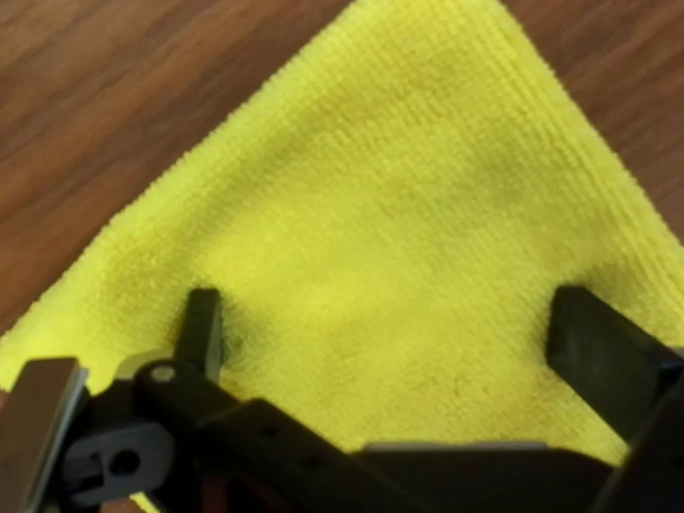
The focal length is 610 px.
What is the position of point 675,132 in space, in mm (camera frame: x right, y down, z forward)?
(79, -30, 153)

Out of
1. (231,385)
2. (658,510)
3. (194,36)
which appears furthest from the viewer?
(231,385)

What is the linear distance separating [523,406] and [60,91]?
145 mm

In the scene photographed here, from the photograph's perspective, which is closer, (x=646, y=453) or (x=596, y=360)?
(x=646, y=453)

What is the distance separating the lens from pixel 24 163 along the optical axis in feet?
0.490

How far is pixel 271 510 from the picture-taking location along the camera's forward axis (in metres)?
0.082

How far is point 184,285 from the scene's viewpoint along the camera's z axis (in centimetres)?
15.2

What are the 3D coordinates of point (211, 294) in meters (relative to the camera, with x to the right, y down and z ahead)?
(-0.032, 0.009, 0.147)

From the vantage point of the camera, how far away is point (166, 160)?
0.151 metres

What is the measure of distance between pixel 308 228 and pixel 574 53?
0.244 feet

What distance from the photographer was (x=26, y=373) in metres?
0.106

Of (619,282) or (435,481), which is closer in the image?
(435,481)

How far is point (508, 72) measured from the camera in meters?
0.139

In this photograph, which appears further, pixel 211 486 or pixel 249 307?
pixel 249 307

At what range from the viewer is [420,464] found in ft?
0.313

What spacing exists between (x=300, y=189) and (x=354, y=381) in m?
0.055

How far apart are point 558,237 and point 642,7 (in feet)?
0.181

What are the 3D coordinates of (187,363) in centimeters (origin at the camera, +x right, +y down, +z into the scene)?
(-3.1, 2.2, 12.1)

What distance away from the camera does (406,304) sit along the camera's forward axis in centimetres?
15.9

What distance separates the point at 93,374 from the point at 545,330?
0.390ft

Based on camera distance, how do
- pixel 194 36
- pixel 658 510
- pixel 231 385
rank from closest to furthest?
pixel 658 510 → pixel 194 36 → pixel 231 385

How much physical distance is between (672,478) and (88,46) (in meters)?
0.144

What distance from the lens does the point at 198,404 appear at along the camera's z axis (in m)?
0.103
